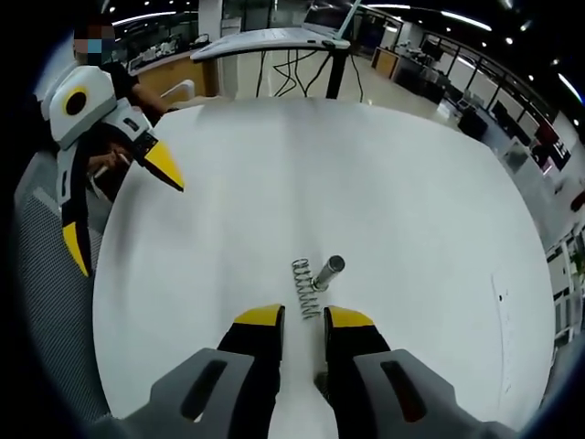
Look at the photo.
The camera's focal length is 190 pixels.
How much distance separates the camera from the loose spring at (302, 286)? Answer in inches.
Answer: 6.5 in
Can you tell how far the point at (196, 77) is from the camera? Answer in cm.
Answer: 123.8 cm
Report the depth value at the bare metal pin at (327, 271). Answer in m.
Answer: 0.124 m
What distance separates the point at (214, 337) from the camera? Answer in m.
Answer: 0.133 m
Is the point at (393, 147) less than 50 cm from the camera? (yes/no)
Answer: Yes
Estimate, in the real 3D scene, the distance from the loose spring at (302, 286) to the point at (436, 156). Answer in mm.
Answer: 376 mm
